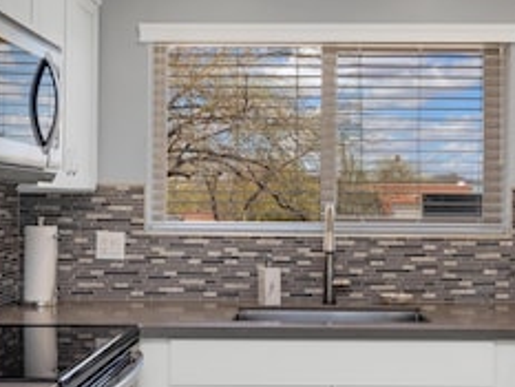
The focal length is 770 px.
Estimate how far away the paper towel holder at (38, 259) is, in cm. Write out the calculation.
Endpoints: (41, 222), (39, 307)
Physical size: about 33.7 cm
Apparent size = sqrt((41 - 39)^2 + (307 - 222)^2) = 85 px
Depth = focal length * physical size / apparent size = 770 * 33.7 / 85 = 305.3 cm
